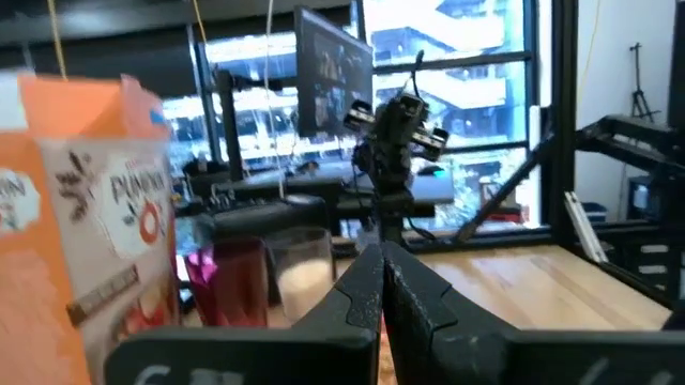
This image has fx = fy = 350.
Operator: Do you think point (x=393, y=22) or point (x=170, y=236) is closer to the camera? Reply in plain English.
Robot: Should be point (x=170, y=236).
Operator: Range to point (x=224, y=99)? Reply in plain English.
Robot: Point (x=224, y=99) sits about 123.3 cm away.
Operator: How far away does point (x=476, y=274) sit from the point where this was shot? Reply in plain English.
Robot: It's 63.9 cm away.
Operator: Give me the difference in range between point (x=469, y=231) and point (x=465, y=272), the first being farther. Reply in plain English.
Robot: Roughly 13.2 cm.
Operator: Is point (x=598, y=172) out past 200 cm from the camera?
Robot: yes
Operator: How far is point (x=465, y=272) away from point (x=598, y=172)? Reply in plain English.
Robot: Looks like 331.4 cm.
